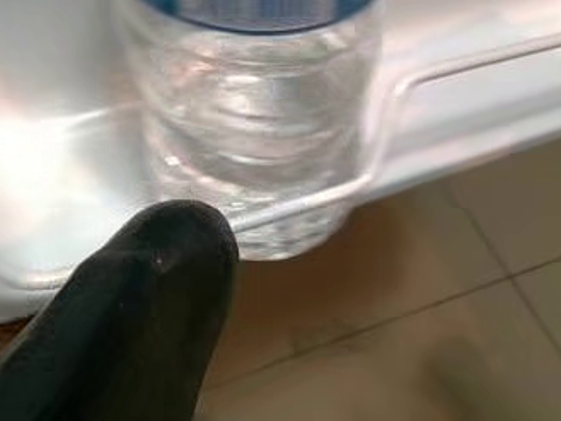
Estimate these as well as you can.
**Question:** whats closer to the camera the spot at pixel (543, 138) or the spot at pixel (251, 404)
**Answer:** The spot at pixel (543, 138)

**Question:** I need to know: is the spot at pixel (297, 384) over 50 centimeters from the camera? Reply YES or NO.
**Answer:** YES

**Question:** As seen in the photo, which lies farther from the camera: the spot at pixel (273, 336) or the spot at pixel (505, 34)?
**Answer:** The spot at pixel (273, 336)

